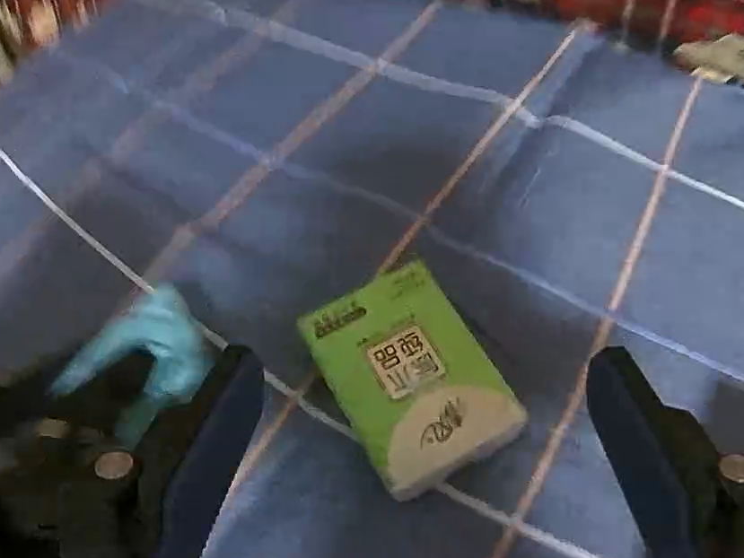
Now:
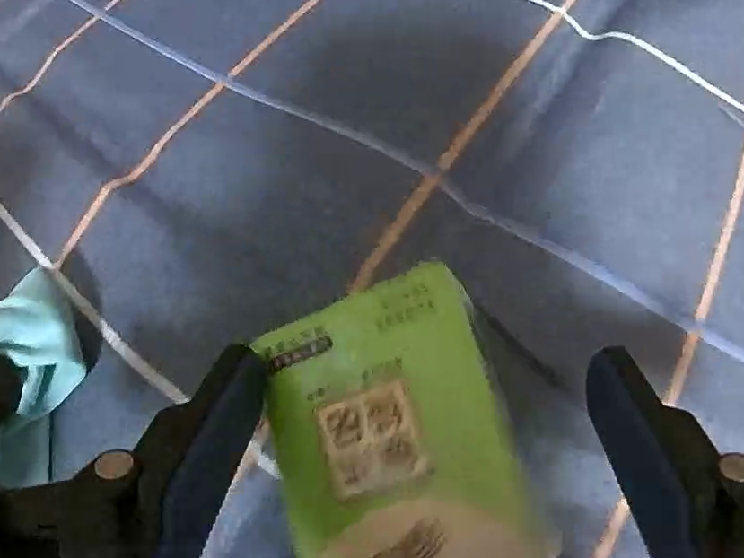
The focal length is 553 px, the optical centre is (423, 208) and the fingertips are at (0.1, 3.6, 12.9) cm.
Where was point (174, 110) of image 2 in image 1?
[230, 176]
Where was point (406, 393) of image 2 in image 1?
[423, 332]
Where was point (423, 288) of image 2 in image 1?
[418, 273]
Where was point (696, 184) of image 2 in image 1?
[617, 221]
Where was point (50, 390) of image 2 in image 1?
[170, 375]
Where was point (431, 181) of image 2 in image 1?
[419, 223]
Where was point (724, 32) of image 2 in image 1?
[643, 109]
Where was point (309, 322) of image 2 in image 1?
[345, 300]
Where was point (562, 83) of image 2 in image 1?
[513, 156]
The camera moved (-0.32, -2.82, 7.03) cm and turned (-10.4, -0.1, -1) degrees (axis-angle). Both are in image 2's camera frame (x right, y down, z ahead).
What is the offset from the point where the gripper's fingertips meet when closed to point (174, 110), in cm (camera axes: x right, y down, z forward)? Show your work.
Same point in image 1: (230, 176)
Lens distortion: too large to triangulate
Estimated depth: about 17.9 cm
Right of the camera: about -8.8 cm
Down from the camera: about -3.5 cm
Offset = (right, down, depth) - fingertips = (-8.8, -3.5, 17.9) - (0.1, 3.6, 12.9) = (-8.9, -7.1, 5.0) cm
If I closed now, would that point be between the fingertips? no
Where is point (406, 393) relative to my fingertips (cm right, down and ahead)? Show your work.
Same point in image 1: (423, 332)
Lens distortion: small
Corrected for the turn = (423, 332) rotated by (10.4, 0.1, 1) degrees = (423, 230)
Disparity in y = 230 - 393 = -163 px
Pixels from centre = 230 - 208 = 22 px
Depth = (focal length * move down - pixels from centre * move ahead) / disparity = (553 * (-2.82) - 22 * 7.03) / (-163) = (-1559.46 - 154.66) / (-163) = -1714.12 / (-163) = 10.5 cm
Right of the camera: about -0.3 cm
Down from the camera: about 3.7 cm
Offset = (right, down, depth) - fingertips = (-0.3, 3.7, 10.5) - (0.1, 3.6, 12.9) = (-0.4, 0.1, -2.4) cm
If I closed now, would that point be between the fingertips? yes
